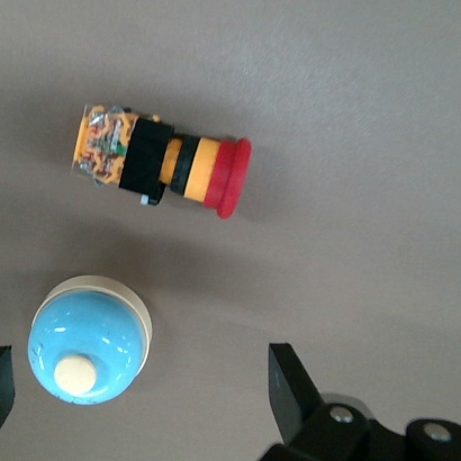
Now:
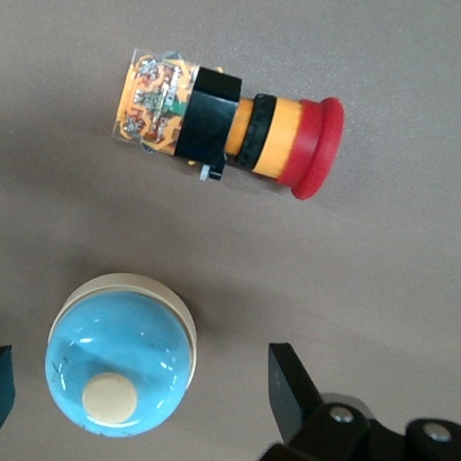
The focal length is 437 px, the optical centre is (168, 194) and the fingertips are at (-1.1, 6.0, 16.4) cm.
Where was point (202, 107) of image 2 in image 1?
[140, 150]
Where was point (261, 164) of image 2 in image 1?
[188, 192]
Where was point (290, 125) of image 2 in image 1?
[208, 162]
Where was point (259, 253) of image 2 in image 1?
[194, 257]
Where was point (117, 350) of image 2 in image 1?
[83, 337]
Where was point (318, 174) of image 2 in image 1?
[232, 199]
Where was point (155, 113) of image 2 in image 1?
[103, 155]
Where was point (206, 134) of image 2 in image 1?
[143, 171]
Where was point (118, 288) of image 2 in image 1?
[84, 288]
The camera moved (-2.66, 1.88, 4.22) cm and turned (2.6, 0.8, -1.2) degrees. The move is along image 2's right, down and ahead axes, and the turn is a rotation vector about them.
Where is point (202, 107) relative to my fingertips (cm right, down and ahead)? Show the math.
Match in image 1: (140, 150)
Lens distortion: small
Without the rotation = (140, 150) rotated by (-2.6, -0.8, 1.2) degrees = (135, 169)
Disparity in x = 135 − 202 = -67 px
Pixels from centre = 135 − 168 = -33 px
Depth = (focal length × move right − pixels from centre × move ahead) / disparity = (437 × (-2.66) − (-33) × 4.22) / (-67) = (-1162.42 − (-139.26)) / (-67) = -1023.16 / (-67) = 15.3 cm
Right of the camera = (x − centre x) × depth / focal length = (202 − 168) × 15.3 / 437 = 1.2 cm
Down from the camera = (y − centre y) × depth / focal length = (107 − 194) × 15.3 / 437 = -3.0 cm
Offset = (right, down, depth) − fingertips = (1.2, -3.0, 15.3) − (-1.1, 6.0, 16.4) = (2.3, -9.0, -1.1) cm
Would closing now pinch that exact spot? no
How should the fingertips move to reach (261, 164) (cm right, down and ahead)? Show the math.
Match in image 1: (188, 192)
Lens distortion: small
Without the rotation = (188, 192) rotated by (-2.6, -0.8, 1.2) degrees = (182, 212)
Disparity in x = 182 − 261 = -79 px
Pixels from centre = 182 − 168 = 14 px
Depth = (focal length × move right − pixels from centre × move ahead) / disparity = (437 × (-2.66) − 14 × 4.22) / (-79) = (-1162.42 − 59.08) / (-79) = -1221.5 / (-79) = 15.5 cm
Right of the camera = (x − centre x) × depth / focal length = (261 − 168) × 15.5 / 437 = 3.3 cm
Down from the camera = (y − centre y) × depth / focal length = (164 − 194) × 15.5 / 437 = -1.1 cm
Offset = (right, down, depth) − fingertips = (3.3, -1.1, 15.5) − (-1.1, 6.0, 16.4) = (4.4, -7.1, -0.9) cm
Would closing now pinch that exact spot? no
